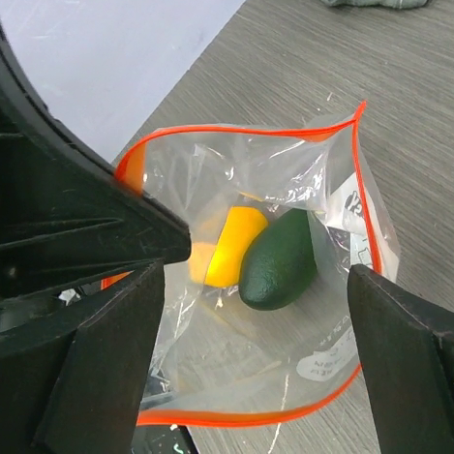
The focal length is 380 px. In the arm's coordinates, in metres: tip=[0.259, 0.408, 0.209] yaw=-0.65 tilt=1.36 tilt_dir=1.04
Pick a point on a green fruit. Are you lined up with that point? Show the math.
Green fruit: at (279, 267)
Spot straight below the gripper: (378, 340)
Gap right in the image ≈ -0.059 m
Gap up in the image ≈ 0.054 m
Image right, in the arm's axes = (cos(yaw), sin(yaw)) = (cos(-0.65), sin(-0.65)) = (0.796, -0.605)
Image up, in the arm's axes = (-sin(yaw), cos(yaw)) = (0.605, 0.796)
Move = gap right · image right + gap up · image up = -0.059 · (0.796, -0.605) + 0.054 · (0.605, 0.796) = (-0.014, 0.079) m
Target = tip + move = (0.259, 0.408) + (-0.014, 0.079) = (0.245, 0.487) m
Distance to move = √((-0.014)² + 0.079²) = 0.080 m
Lined up (within 0.02 m)? 0.080 ≥ 0.02, so no
